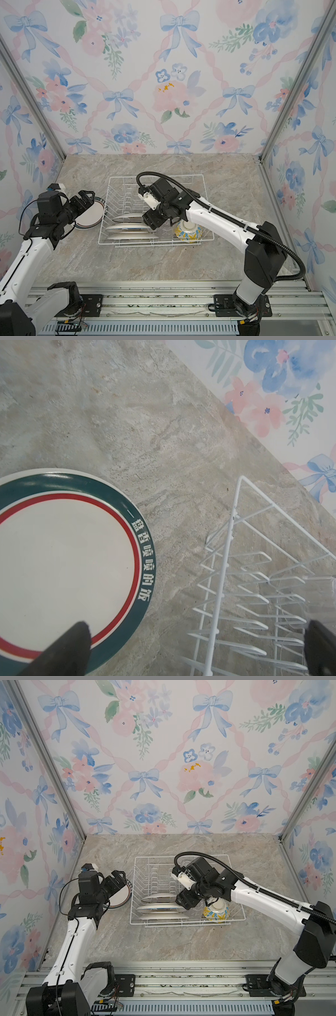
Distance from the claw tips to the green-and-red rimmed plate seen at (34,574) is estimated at 19 centimetres.
